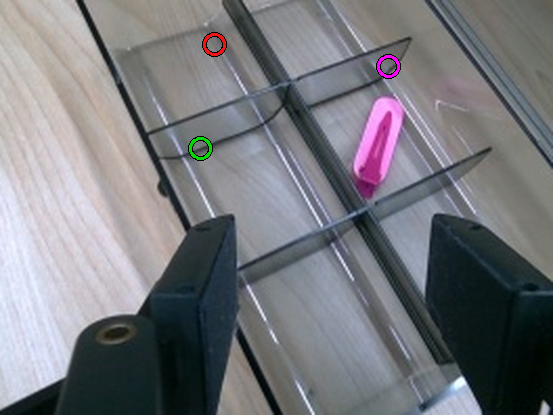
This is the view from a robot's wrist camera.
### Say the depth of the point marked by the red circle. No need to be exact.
From the lens, the point marked by the red circle is about 21 cm away.

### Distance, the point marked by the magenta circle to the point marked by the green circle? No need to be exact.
The Euclidean distance from the point marked by the magenta circle to the point marked by the green circle measures 9 cm.

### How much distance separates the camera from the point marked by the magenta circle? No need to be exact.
The image puts the point marked by the magenta circle at a depth of 21 cm.

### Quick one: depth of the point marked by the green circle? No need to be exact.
The point marked by the green circle sits 19 cm from the camera.

